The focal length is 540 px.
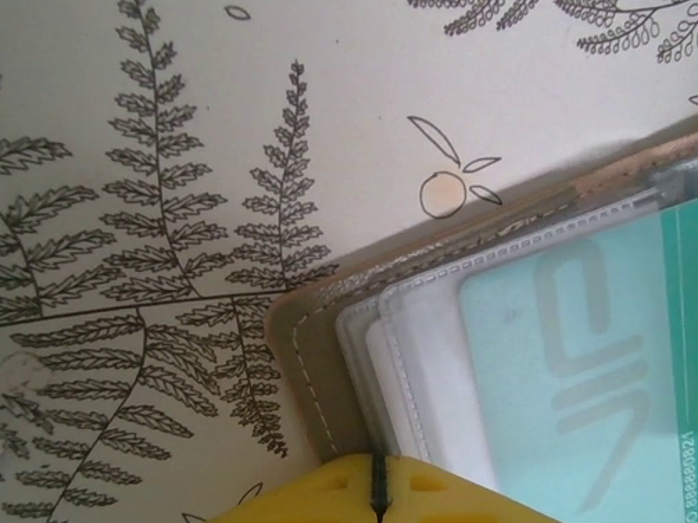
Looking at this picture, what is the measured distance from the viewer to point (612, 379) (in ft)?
0.325

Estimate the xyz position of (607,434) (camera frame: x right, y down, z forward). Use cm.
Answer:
(5.0, 3.4, 10.2)

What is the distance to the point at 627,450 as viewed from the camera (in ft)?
0.340

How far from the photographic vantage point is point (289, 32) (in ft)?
0.251

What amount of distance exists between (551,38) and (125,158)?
0.229ft

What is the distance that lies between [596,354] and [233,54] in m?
0.079

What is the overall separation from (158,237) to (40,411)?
0.097ft

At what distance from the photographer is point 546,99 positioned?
92mm

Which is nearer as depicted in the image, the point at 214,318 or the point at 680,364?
the point at 214,318

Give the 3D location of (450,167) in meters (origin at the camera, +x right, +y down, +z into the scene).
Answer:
(0.017, -0.015, 0.089)

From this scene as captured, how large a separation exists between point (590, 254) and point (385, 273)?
0.122 ft

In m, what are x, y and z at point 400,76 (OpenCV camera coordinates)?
(0.008, -0.028, 0.083)

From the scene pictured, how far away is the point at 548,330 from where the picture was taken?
0.307ft

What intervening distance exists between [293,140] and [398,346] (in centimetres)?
3.6

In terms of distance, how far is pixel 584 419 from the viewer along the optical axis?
3.92 inches

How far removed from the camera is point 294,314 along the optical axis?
0.280 ft

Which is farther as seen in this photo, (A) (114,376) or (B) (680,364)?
(B) (680,364)

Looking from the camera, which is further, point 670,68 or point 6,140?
point 670,68

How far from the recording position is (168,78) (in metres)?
0.073

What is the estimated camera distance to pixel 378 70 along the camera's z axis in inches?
3.22

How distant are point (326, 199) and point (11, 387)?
5.1cm
